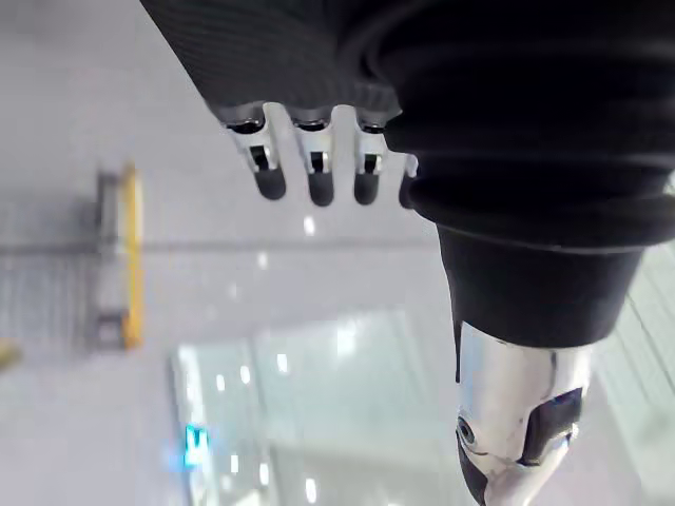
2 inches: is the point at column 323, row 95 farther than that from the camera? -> yes
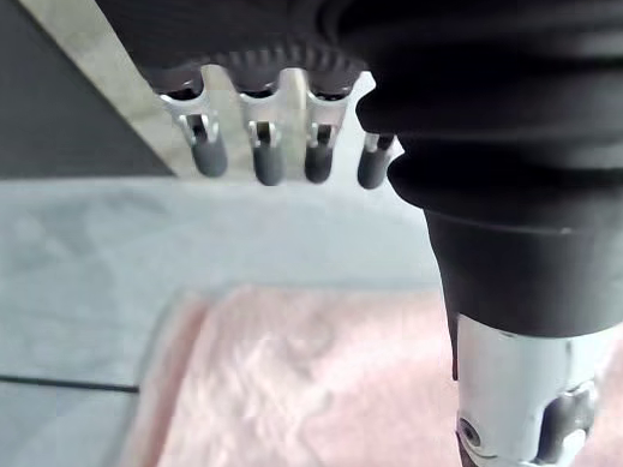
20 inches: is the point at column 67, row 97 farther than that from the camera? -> no
